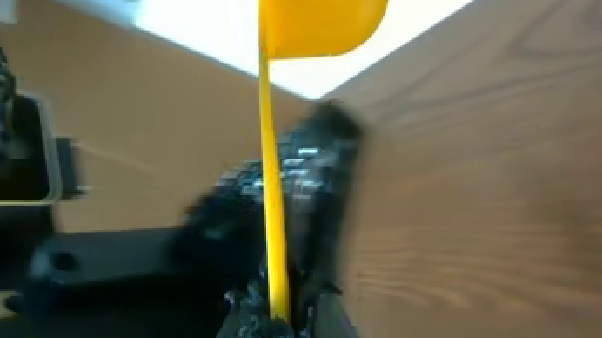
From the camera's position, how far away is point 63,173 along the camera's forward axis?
0.195m

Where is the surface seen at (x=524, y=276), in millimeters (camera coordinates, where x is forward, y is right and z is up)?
(451, 172, -82)

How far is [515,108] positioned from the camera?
52.3 cm

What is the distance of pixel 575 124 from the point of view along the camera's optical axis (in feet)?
1.486

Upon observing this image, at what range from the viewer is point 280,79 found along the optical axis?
3.237 feet

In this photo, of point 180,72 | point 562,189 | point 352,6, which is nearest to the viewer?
point 352,6

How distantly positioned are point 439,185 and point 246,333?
1.744ft

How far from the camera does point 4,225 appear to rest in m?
0.174

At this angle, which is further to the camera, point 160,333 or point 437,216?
point 437,216

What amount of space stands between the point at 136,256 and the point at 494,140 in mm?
435

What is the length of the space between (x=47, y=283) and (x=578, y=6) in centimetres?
48.9

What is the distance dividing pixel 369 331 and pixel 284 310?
55.9 centimetres

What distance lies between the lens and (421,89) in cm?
69.1

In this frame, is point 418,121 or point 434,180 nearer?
point 434,180

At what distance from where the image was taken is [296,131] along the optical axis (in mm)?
164

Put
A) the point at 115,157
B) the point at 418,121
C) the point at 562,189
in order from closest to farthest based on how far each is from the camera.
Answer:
the point at 562,189, the point at 418,121, the point at 115,157

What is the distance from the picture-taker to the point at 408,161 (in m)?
0.664

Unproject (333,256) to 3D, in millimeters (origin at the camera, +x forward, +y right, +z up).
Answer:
(158, 9, -24)

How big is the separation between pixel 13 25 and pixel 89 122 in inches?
7.57

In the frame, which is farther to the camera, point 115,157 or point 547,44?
point 115,157

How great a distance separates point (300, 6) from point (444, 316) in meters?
0.447

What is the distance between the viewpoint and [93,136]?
0.869m

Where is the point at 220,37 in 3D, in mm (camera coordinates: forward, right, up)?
(900, -132, 213)
